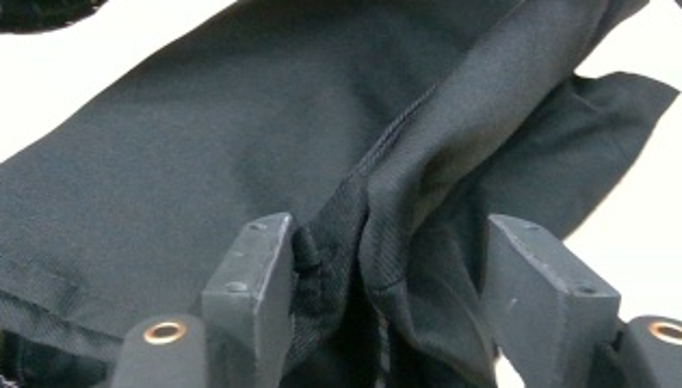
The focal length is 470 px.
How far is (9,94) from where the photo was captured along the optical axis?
28.4cm

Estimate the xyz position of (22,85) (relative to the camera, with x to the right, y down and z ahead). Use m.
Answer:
(-0.192, -0.065, 0.288)

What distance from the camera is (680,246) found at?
0.548 ft

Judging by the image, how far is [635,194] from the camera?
0.584ft

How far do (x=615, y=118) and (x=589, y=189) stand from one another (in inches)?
1.28

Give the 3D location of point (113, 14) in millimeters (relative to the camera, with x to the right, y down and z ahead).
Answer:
(-152, -120, 322)

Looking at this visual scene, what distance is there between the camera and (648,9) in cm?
24.0

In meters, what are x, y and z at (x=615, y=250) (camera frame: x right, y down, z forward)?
(0.099, 0.020, 0.166)

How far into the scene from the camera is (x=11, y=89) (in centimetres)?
28.7

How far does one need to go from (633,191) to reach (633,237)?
2.0cm

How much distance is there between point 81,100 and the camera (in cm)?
27.0

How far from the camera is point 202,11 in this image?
0.31 metres

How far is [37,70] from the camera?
0.970 ft

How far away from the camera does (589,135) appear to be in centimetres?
18.2

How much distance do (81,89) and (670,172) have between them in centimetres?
30.0
